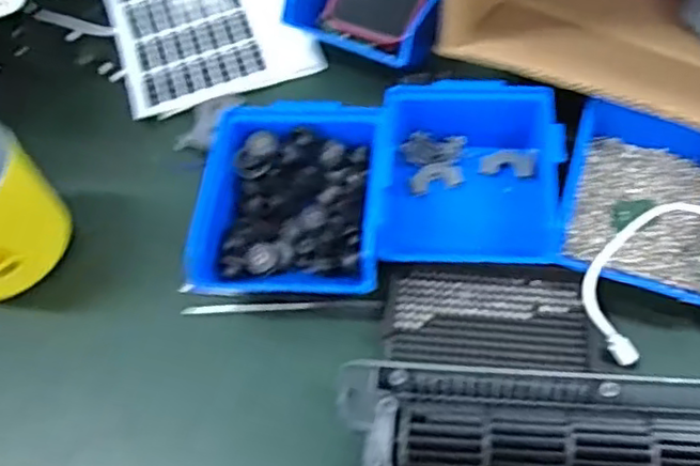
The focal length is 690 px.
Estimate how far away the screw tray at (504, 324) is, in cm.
45.3
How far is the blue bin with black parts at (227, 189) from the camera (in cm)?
47.9
